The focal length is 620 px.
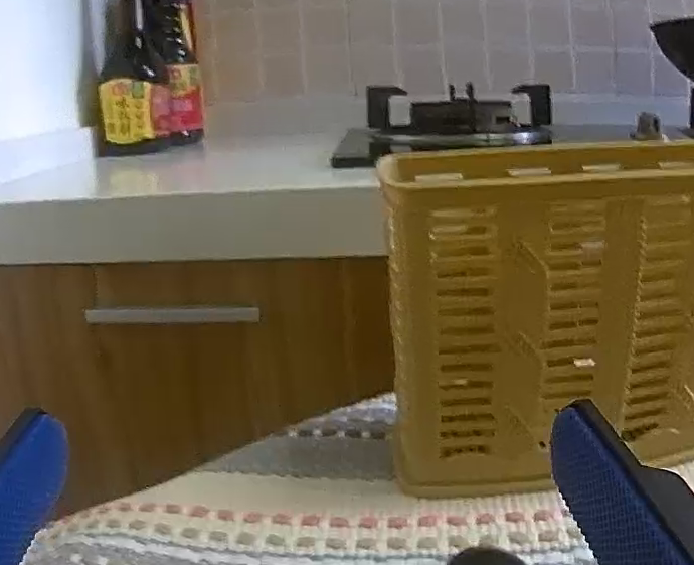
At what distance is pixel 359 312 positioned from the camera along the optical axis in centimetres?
46.0

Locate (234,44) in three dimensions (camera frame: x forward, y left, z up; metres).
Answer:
(0.960, 0.183, 0.392)

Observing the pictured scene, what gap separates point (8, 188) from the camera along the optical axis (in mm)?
521

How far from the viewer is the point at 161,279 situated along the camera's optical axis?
45.8 cm

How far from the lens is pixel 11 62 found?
574 mm

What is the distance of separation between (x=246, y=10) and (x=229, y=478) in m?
0.85

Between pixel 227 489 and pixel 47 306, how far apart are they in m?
0.28

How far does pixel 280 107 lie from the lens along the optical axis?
39.00 inches

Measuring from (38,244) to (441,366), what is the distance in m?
0.35

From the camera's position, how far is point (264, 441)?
0.33m

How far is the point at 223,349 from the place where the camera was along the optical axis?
1.564ft

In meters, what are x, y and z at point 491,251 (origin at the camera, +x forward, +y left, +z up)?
(0.232, -0.055, 0.012)

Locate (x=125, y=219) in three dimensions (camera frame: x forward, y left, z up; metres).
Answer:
(0.436, 0.164, 0.046)

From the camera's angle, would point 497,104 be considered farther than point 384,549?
Yes

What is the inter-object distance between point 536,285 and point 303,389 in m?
0.28

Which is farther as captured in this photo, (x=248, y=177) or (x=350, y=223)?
(x=248, y=177)

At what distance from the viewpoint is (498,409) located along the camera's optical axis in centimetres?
25.9

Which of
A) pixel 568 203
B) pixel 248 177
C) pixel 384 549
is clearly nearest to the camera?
pixel 568 203

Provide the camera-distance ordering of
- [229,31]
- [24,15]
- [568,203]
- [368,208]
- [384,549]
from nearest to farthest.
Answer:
[568,203] < [384,549] < [368,208] < [24,15] < [229,31]

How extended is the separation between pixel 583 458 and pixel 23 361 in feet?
1.69

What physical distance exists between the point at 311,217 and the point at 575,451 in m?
0.34

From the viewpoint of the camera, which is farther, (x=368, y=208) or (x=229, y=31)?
(x=229, y=31)

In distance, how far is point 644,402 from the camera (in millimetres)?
258
